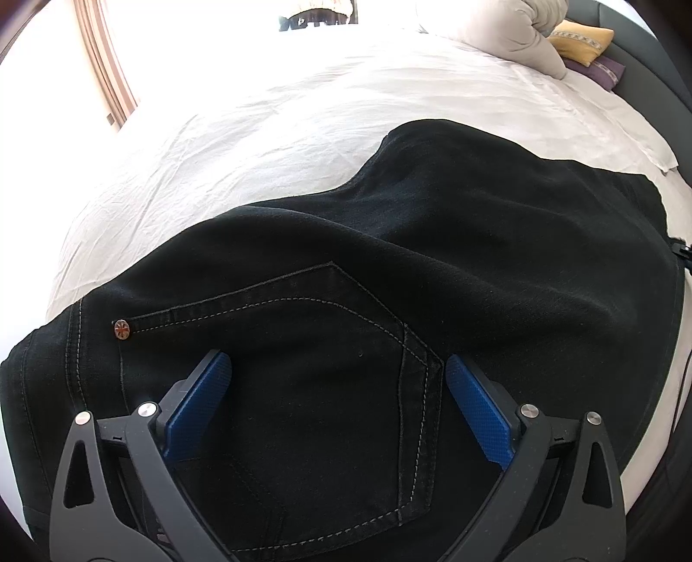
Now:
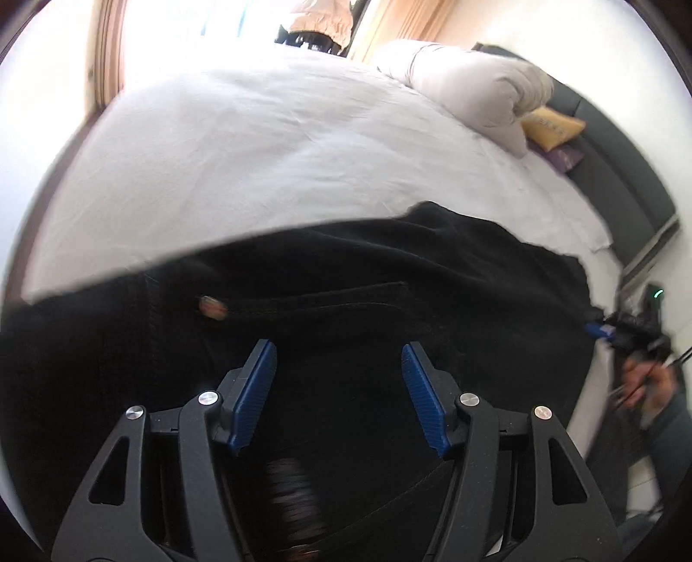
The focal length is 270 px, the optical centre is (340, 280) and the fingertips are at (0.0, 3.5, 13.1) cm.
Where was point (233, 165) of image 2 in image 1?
[184, 171]
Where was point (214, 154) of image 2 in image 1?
[169, 167]
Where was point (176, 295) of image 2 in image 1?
[99, 322]
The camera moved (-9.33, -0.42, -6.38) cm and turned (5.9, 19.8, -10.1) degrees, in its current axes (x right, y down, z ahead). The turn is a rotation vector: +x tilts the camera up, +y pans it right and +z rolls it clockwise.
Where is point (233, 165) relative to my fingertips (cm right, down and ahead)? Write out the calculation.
In image 1: (184, 171)
Lens distortion: too large to triangulate
Depth: about 22.7 cm
Right of the camera: about -10.2 cm
Down from the camera: about -11.1 cm
From the fingertips = (right, down, depth) - fingertips = (-10.2, -11.1, 22.7) - (0.0, 3.5, 13.1) = (-10.2, -14.6, 9.6) cm
Would the fingertips close on that exact spot? no
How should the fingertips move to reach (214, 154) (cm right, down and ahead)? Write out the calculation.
In image 1: (169, 167)
Lens distortion: too large to triangulate
Depth: about 22.8 cm
Right of the camera: about -12.6 cm
Down from the camera: about -12.7 cm
From the fingertips = (right, down, depth) - fingertips = (-12.6, -12.7, 22.8) - (0.0, 3.5, 13.1) = (-12.6, -16.2, 9.7) cm
Would the fingertips close on that exact spot? no
